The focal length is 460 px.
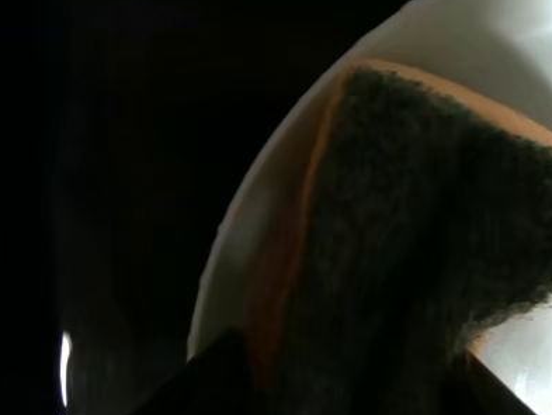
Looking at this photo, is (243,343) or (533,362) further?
(533,362)

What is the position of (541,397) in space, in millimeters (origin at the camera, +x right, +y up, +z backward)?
(70, -50, -113)

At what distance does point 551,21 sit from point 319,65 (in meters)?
0.055

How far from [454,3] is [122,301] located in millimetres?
102

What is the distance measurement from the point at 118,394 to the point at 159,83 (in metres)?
0.072

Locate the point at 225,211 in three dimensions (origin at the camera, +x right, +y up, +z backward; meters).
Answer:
(-0.011, -0.001, -0.107)

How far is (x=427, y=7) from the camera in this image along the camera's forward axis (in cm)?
9.9

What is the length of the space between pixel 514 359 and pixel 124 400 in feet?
0.320

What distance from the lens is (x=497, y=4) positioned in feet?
0.321

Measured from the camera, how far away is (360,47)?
0.324ft

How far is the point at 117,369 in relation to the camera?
112 mm

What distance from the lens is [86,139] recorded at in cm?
10.4

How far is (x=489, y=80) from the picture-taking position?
4.00 inches

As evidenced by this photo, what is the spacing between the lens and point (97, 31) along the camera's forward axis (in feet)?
0.330

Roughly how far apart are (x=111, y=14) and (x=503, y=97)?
0.090m

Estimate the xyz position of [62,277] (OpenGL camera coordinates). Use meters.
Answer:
(-0.047, -0.015, -0.109)

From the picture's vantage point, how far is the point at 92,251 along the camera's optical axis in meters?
0.108

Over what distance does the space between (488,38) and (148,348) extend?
108 mm

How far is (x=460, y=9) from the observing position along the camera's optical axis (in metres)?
0.099
